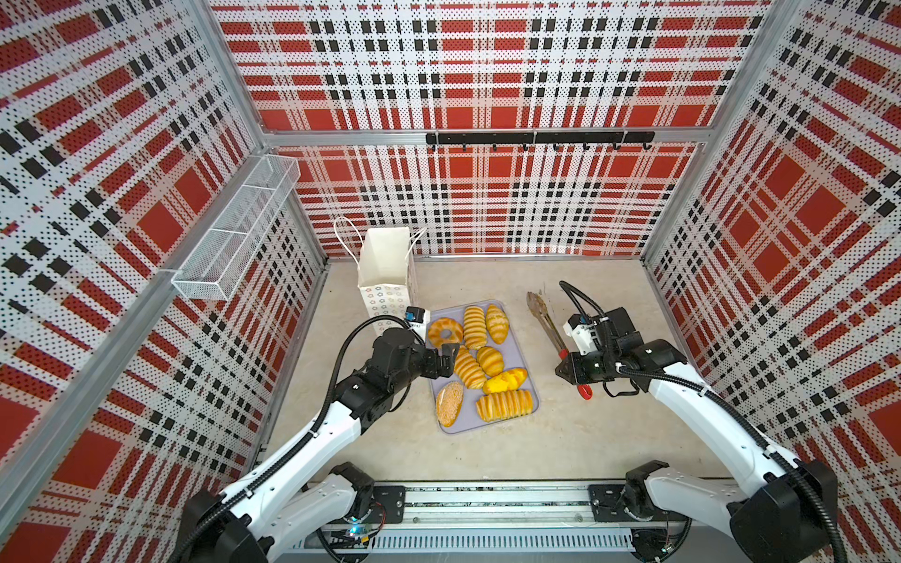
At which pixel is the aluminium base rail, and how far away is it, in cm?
(588, 519), 73.8 cm
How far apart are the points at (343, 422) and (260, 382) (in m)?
0.554
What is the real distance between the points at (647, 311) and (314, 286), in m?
1.124
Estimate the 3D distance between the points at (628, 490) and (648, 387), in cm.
26.6
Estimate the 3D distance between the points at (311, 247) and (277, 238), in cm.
16.8
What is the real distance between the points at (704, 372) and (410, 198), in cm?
101.7
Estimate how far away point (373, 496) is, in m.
0.756
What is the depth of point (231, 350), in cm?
80.7
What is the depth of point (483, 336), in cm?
99.5
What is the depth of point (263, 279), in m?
0.939
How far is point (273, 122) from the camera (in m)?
0.894
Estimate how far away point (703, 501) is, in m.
0.534
